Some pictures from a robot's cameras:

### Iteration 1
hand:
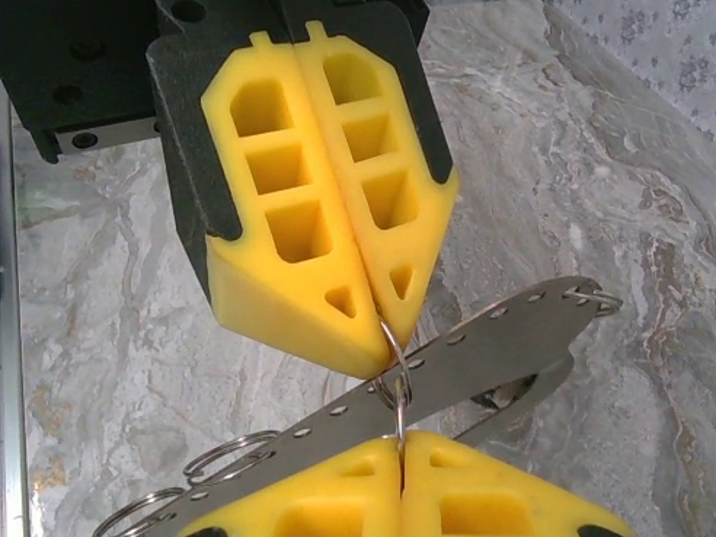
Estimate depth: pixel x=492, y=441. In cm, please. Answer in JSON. {"value_cm": 37.9}
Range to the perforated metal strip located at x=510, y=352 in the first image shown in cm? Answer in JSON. {"value_cm": 13.1}

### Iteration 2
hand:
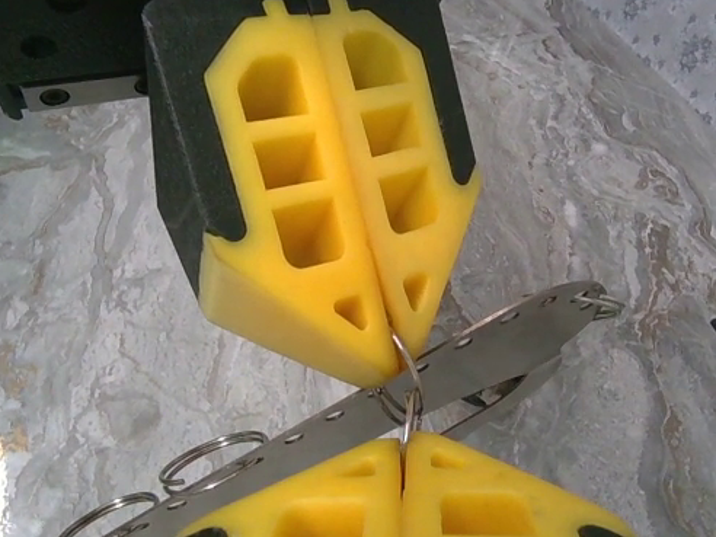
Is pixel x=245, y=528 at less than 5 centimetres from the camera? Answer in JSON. {"value": false}
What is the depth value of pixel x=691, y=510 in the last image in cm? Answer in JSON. {"value_cm": 34.9}

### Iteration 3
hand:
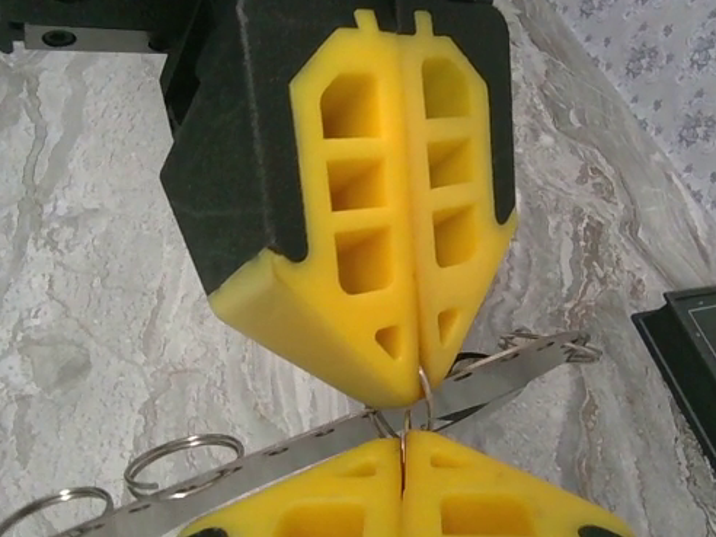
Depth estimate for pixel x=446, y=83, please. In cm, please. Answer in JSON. {"value_cm": 9.8}
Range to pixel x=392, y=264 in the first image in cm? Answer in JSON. {"value_cm": 10.7}
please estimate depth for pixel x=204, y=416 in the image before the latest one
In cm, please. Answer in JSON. {"value_cm": 34.6}

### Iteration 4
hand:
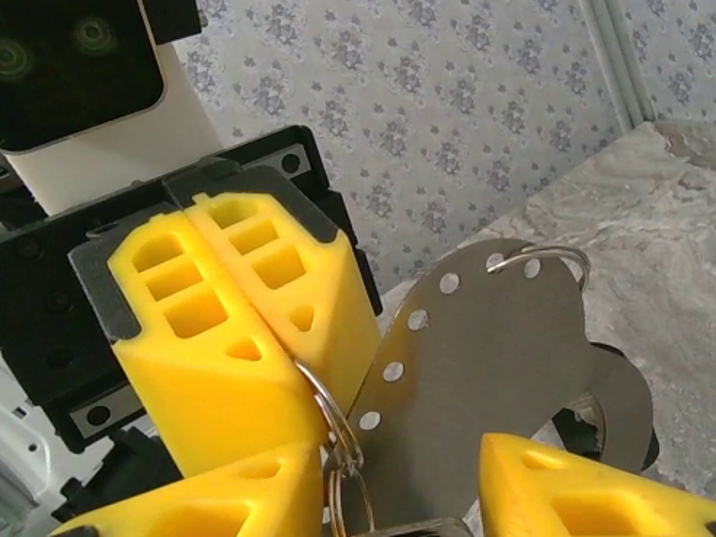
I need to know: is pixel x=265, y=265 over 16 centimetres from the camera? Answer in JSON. {"value": false}
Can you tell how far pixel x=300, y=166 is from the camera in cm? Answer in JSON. {"value_cm": 18.2}

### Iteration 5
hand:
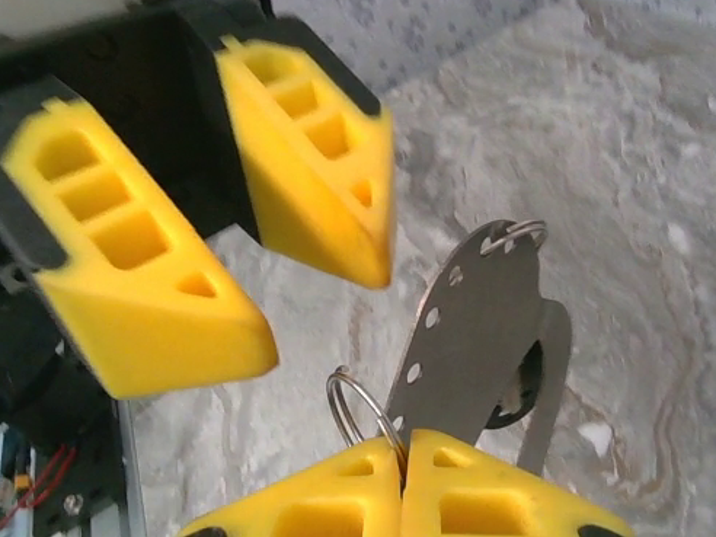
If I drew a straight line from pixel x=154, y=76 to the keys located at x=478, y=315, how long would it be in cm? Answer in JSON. {"value_cm": 9.7}
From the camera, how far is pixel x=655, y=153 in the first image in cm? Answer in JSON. {"value_cm": 60.6}
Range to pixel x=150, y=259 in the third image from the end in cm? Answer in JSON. {"value_cm": 36.9}
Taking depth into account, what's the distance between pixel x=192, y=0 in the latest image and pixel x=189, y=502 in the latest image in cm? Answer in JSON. {"value_cm": 37.3}
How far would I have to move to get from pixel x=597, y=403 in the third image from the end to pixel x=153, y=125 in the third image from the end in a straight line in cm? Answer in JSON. {"value_cm": 39.2}
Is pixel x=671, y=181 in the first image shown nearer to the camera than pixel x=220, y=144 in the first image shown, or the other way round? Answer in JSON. {"value": "pixel x=220, y=144 in the first image shown"}
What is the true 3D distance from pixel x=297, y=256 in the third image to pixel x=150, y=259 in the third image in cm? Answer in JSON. {"value_cm": 31.2}
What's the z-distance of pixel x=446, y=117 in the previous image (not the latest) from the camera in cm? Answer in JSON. {"value_cm": 78.0}
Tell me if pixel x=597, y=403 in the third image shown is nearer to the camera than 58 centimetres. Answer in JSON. {"value": true}
